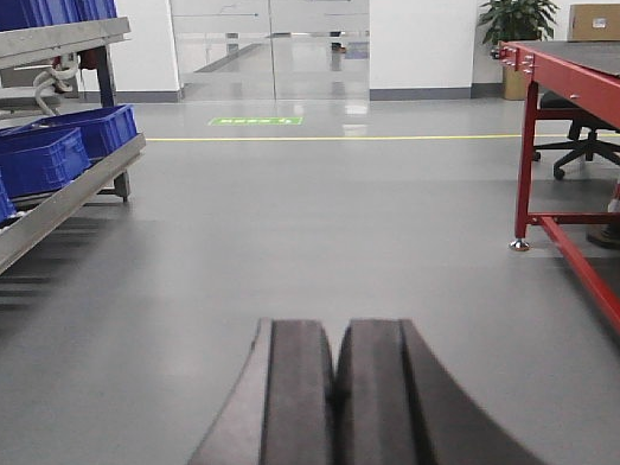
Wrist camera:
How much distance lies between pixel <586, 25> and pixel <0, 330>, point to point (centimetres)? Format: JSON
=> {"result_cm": 249.9}
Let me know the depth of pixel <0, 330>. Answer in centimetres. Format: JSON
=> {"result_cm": 199.0}
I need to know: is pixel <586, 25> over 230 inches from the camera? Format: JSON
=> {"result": false}
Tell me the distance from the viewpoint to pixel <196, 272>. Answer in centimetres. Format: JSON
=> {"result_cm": 228.2}
